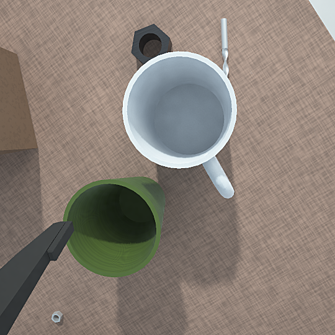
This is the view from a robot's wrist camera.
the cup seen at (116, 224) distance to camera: 25.8 centimetres.
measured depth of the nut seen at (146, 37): 25.2 centimetres.
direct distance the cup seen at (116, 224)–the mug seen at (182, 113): 12.1 centimetres.
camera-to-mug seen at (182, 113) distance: 26.0 centimetres.
